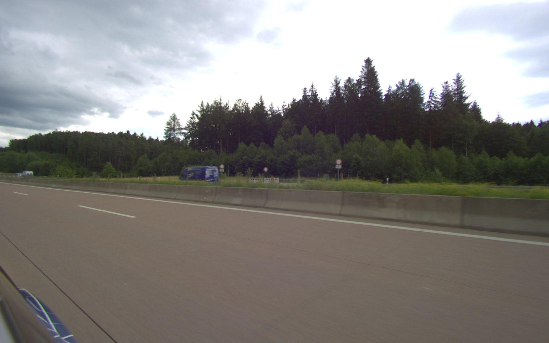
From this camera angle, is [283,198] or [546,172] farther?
[546,172]

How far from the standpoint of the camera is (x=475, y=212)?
24.3 ft

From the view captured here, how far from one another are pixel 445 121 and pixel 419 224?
278ft

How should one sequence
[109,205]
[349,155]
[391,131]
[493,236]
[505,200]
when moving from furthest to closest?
[391,131] → [349,155] → [109,205] → [505,200] → [493,236]

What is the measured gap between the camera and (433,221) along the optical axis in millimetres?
7873

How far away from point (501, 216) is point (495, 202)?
35cm

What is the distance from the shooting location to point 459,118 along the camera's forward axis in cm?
7098

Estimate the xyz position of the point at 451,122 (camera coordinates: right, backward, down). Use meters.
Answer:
(44.51, -70.17, -11.56)

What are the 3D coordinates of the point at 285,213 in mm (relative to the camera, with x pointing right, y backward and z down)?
(587, -10729, 1554)

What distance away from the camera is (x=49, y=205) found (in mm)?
14457

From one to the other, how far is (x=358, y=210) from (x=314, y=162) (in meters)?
61.2

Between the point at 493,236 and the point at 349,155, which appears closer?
the point at 493,236

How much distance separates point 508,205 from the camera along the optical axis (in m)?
6.99

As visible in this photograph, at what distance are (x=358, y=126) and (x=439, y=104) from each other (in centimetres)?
2158

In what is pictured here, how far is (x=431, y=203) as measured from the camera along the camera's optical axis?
26.5 feet

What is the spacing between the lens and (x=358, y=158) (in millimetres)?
57019

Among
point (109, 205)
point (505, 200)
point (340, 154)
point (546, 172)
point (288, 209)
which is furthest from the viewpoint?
point (340, 154)

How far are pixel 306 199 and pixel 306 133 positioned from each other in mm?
66540

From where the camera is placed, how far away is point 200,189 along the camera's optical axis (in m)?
15.3

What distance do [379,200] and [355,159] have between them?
4976 cm

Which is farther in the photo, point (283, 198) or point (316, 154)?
point (316, 154)

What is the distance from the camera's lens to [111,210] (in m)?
12.1

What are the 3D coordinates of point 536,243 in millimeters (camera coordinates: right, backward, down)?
(5279, -5662, 1417)
